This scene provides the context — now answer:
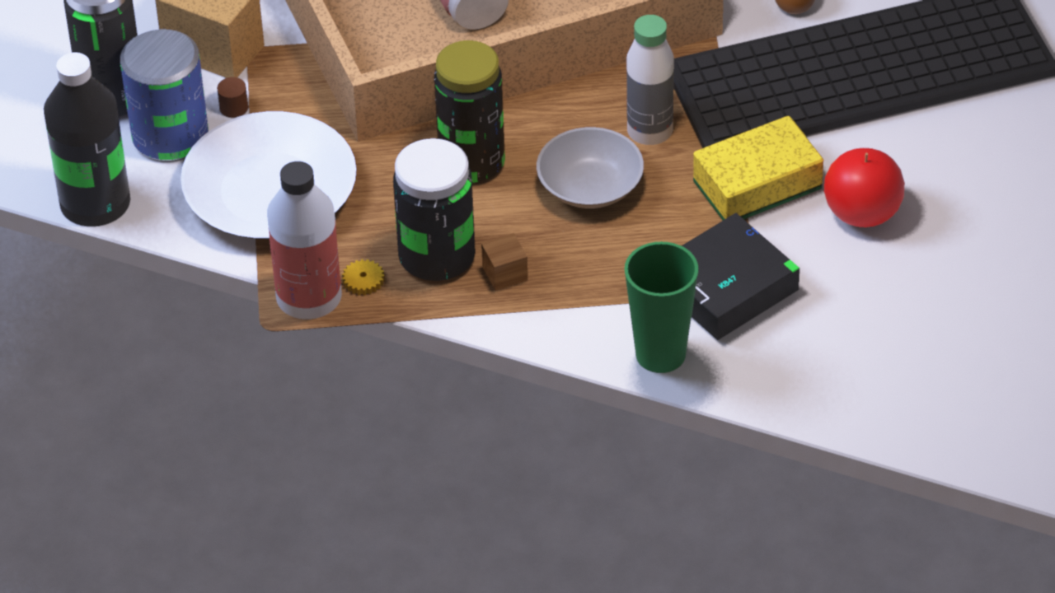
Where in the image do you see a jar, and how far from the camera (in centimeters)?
[471,105], 337.6 centimeters

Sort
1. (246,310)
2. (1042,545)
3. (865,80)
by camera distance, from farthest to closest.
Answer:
(246,310) > (1042,545) > (865,80)

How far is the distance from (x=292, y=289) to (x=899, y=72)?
64.1 centimetres

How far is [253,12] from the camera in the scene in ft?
11.625

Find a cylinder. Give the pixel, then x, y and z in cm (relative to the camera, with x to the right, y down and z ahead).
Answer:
(232,97), at (-28.2, -19.1, 350.6)

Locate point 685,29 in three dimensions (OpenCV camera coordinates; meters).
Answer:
(0.154, -0.260, 3.562)

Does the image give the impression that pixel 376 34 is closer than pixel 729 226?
No

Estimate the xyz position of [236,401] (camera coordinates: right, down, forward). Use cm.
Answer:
(-35.2, 12.7, 441.7)

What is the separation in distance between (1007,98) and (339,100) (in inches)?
25.32

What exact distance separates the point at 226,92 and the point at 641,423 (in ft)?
3.373

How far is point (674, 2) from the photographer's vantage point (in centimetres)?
352.9

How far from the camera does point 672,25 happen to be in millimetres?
3550

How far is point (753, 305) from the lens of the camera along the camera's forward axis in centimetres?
332.4

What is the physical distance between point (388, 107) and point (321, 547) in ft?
3.019

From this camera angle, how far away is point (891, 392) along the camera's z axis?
3.276 metres

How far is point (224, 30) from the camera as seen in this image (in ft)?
11.522

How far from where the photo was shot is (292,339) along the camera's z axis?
176.42 inches

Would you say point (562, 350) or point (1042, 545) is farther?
point (1042, 545)

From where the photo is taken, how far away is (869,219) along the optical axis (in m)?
3.377
